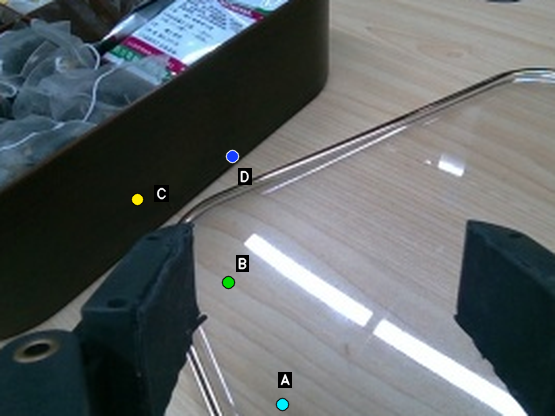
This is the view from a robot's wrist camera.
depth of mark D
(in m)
0.227 m.
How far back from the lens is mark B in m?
0.188 m.
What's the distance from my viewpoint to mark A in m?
0.155 m.
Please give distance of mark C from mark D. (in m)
0.057 m.
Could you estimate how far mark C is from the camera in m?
0.189 m.
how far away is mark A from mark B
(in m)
0.055 m.
